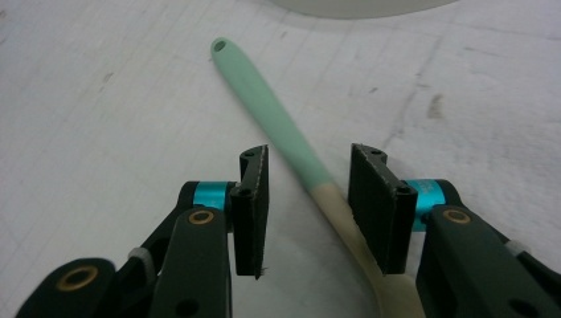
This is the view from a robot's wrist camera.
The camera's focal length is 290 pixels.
estimated depth of the wooden spoon @ [278, 125]	126 mm
closer to camera (pixel [463, 68] vs pixel [402, 198])	pixel [402, 198]
front-most of pixel [77, 196], pixel [435, 37]	pixel [435, 37]
camera proximity pixel [302, 239] vs pixel [226, 167]	pixel [302, 239]
